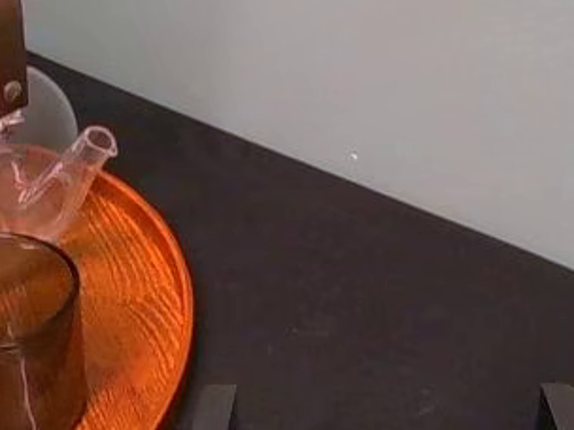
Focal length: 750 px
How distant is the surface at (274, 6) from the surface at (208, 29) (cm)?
6.0cm
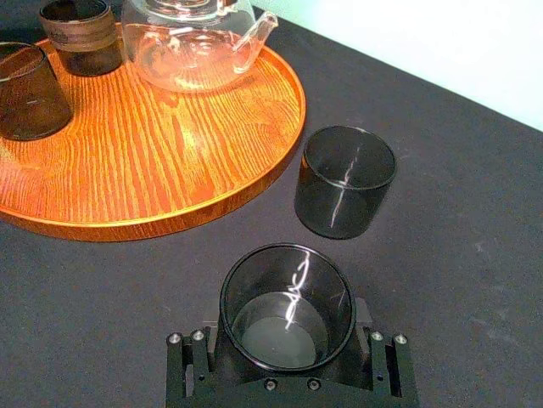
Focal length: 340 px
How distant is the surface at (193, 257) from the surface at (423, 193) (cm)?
20.1cm
